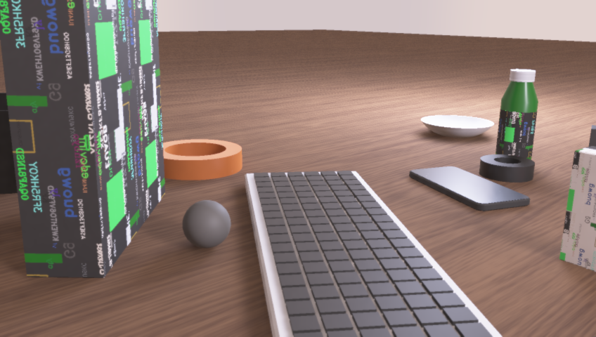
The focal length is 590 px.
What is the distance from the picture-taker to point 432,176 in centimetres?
68.6

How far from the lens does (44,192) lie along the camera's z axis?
0.415 metres

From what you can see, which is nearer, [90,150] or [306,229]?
[90,150]

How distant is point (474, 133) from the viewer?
3.029ft

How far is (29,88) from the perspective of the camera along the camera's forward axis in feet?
1.300

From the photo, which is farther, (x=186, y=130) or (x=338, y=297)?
(x=186, y=130)

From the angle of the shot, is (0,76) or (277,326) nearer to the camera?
(277,326)

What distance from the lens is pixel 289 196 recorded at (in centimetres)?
57.6

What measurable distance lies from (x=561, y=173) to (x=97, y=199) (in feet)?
1.891

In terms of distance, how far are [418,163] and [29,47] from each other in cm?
52.1

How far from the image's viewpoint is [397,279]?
1.313ft

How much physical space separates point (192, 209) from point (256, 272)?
77 mm

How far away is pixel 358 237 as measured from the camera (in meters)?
0.473

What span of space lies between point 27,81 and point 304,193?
0.281 meters

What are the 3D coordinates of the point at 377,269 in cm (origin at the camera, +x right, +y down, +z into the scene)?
(5.6, 7.2, 41.6)

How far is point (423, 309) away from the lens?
36.0 cm

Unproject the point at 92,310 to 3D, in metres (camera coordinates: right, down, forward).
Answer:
(-0.135, 0.093, 0.386)
